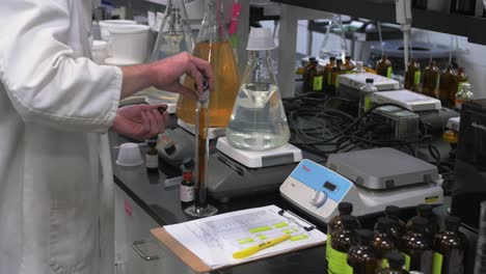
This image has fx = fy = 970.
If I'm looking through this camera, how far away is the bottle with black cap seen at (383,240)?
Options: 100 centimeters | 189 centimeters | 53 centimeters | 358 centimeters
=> 189 centimeters
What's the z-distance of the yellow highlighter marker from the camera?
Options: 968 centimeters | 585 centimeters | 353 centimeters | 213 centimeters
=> 213 centimeters
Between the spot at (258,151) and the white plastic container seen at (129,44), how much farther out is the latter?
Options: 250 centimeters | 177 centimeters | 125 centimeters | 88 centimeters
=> 88 centimeters
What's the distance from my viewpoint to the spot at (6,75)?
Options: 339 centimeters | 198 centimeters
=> 198 centimeters
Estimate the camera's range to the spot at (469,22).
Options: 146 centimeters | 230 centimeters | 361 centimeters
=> 230 centimeters
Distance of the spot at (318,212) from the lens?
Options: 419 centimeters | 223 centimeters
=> 223 centimeters
